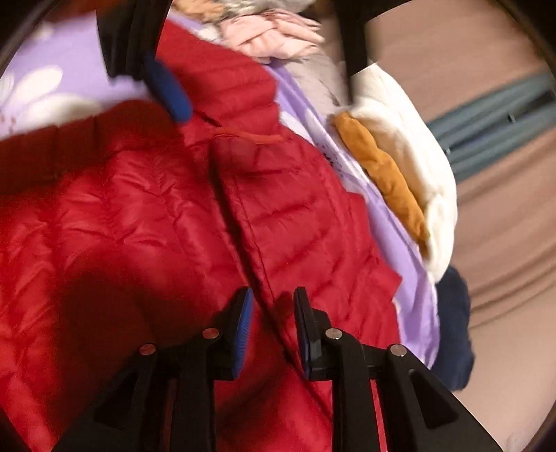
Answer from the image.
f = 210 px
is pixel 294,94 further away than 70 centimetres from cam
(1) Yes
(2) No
(2)
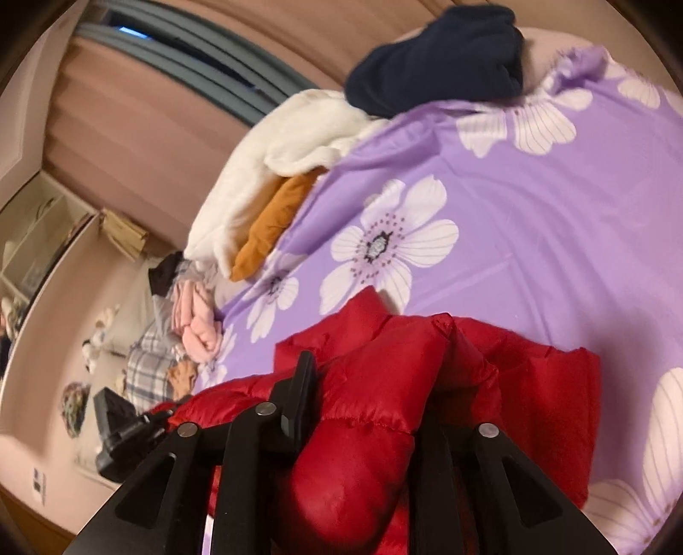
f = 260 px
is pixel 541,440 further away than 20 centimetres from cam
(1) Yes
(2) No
(2)
